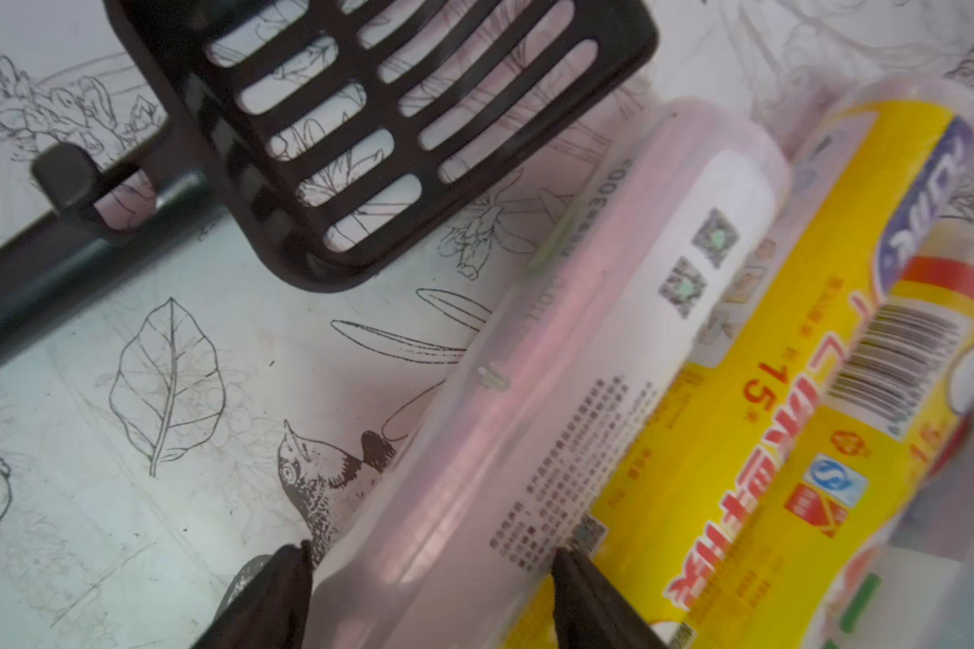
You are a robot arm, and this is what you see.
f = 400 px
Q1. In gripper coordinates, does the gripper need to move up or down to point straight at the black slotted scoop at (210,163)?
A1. up

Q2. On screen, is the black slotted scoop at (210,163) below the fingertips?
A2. no

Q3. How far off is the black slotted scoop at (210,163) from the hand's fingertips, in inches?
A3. 4.3

